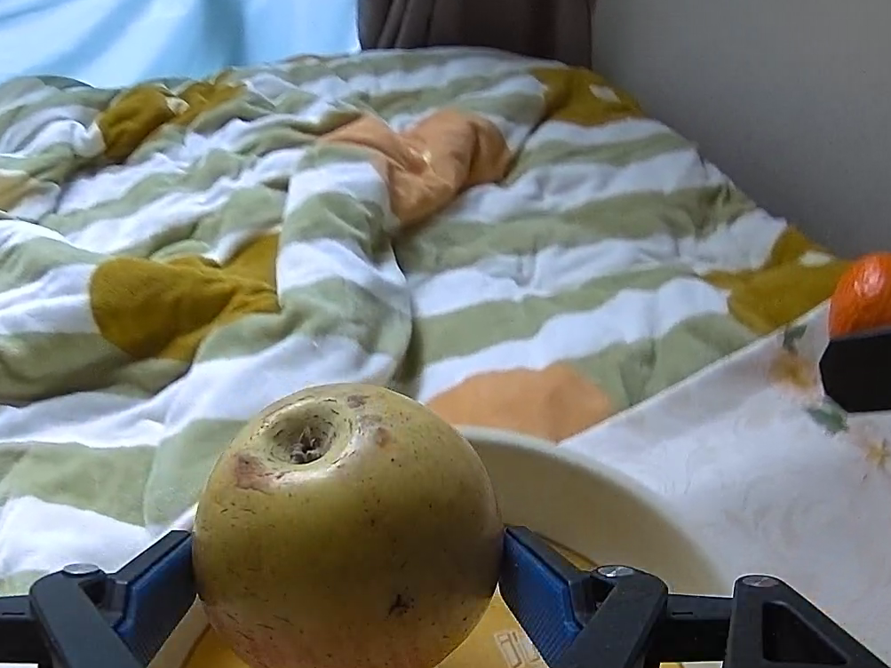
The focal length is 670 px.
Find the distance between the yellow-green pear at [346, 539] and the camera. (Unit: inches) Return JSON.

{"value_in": 4.4}

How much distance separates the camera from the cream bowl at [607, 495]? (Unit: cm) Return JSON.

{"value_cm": 18.8}

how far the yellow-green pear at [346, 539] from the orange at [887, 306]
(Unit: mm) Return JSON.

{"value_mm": 118}

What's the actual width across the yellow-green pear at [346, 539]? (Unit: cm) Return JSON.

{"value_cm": 6.2}

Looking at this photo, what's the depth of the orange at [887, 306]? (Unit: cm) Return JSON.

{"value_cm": 10.0}

